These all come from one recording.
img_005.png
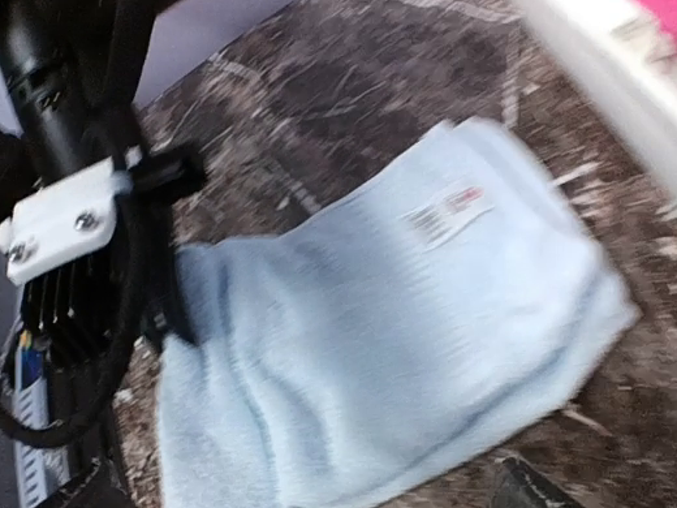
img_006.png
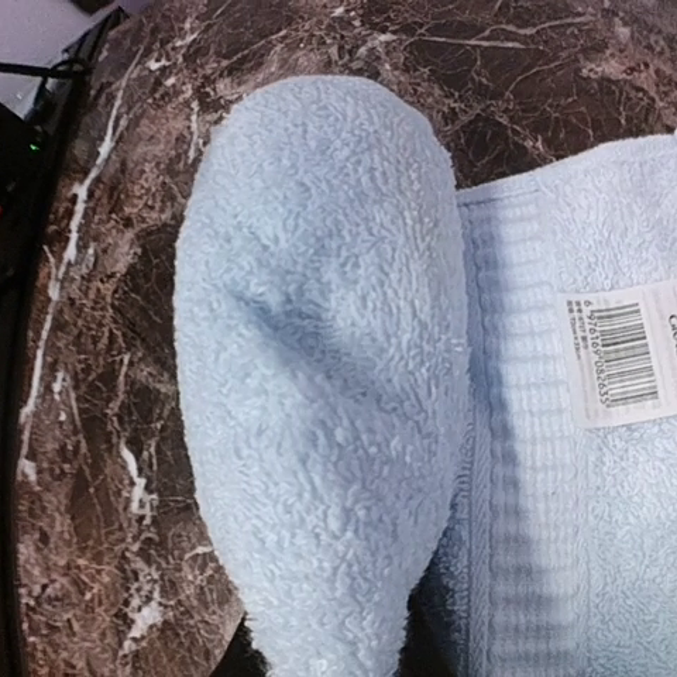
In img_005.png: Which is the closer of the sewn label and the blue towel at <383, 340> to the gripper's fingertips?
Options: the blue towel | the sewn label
the blue towel
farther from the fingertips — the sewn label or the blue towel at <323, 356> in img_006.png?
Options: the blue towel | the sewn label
the sewn label
